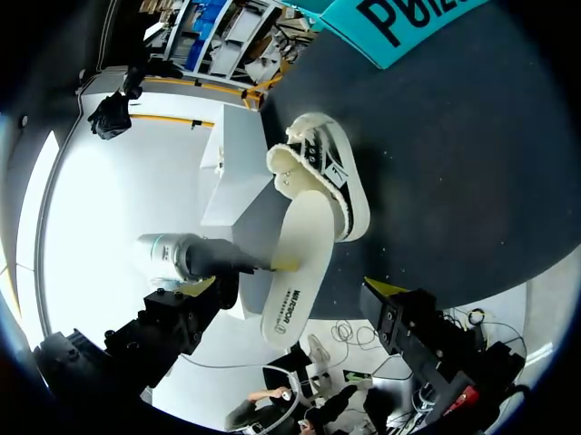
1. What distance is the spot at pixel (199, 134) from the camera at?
around 1740 mm
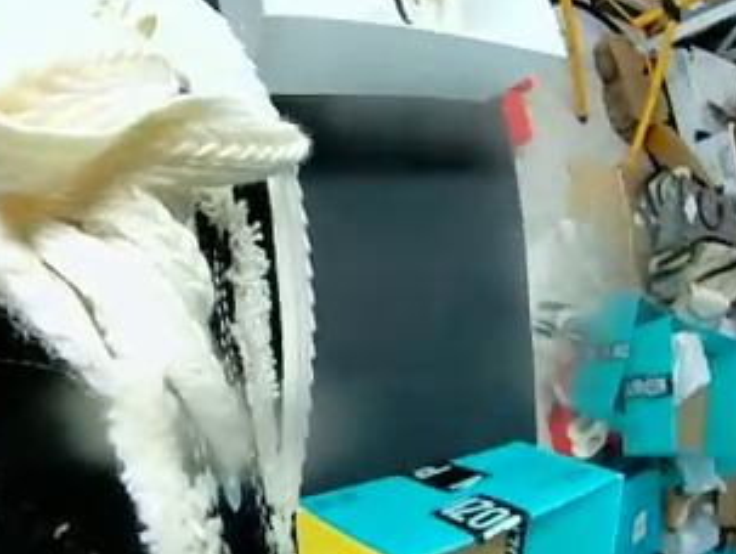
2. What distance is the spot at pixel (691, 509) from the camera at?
around 1477 mm
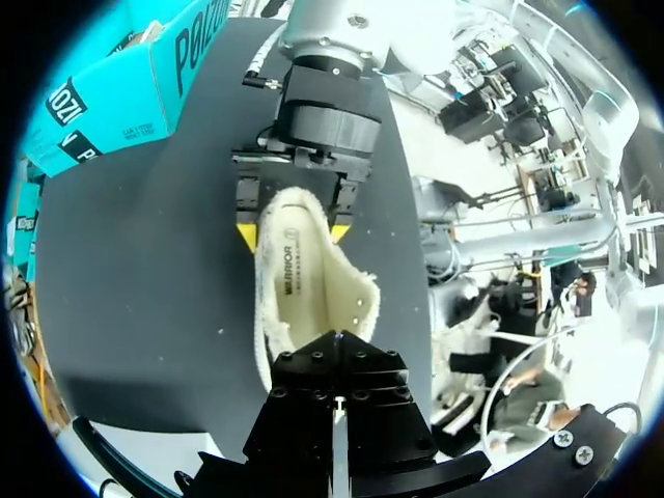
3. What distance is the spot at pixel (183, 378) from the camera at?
around 177 mm
